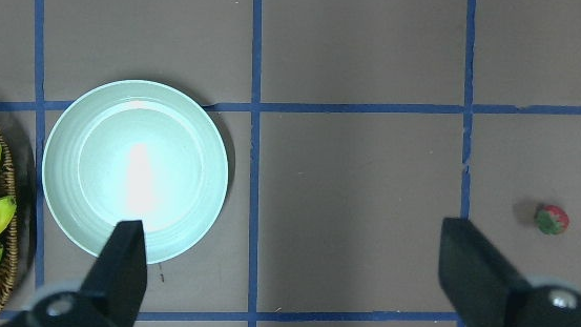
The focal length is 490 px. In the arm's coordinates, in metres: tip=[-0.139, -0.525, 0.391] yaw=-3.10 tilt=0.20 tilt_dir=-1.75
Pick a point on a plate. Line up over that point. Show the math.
Plate: pixel (135, 151)
Going straight down, the gripper lands at: (260, 142)
Offset right in the image: about -0.137 m
Offset up in the image: about -0.007 m
Image right, in the arm's axes = (cos(yaw), sin(yaw)) = (cos(-3.10), sin(-3.10)) = (-0.999, -0.042)
Image up, in the arm's axes = (-sin(yaw), cos(yaw)) = (0.042, -0.999)
Move = offset right * image right + offset up * image up = -0.137 * (-0.999, -0.042) + (-0.007) * (0.042, -0.999) = (0.137, 0.013) m
Goal = tip + move = (-0.139, -0.525) + (0.137, 0.013) = (-0.002, -0.512) m
Length of the move = sqrt(0.137^2 + 0.013^2) = 0.138 m
Lined up to begin with (within 0.02 m)? 0.138 >= 0.02, so no
